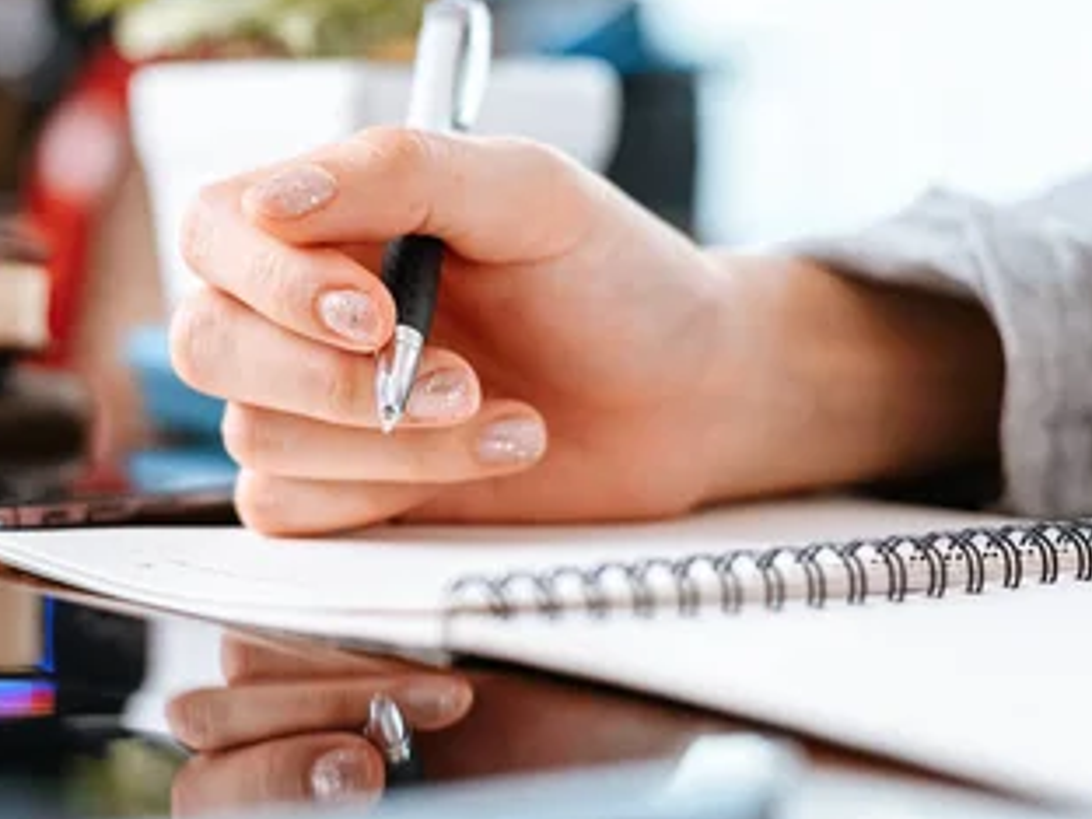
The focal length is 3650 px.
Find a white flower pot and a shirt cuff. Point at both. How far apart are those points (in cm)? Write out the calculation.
White flower pot: at (330, 110), depth ≈ 105.3 cm
Shirt cuff: at (1044, 351), depth ≈ 94.5 cm
Offset in the image plane ≈ 19.9 cm
Depth offset = 105.3 − 94.5 = 10.8 cm
Straight-line distance = √(offset in the image plane² + depth offset²) = √(19.9² + 10.8²) = 22.6 cm
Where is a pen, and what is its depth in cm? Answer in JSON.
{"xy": [432, 113], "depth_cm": 93.3}
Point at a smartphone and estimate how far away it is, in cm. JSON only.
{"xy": [1, 498], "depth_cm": 89.5}
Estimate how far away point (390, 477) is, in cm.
85.1
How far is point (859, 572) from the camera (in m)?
0.762
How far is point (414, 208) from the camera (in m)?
0.834
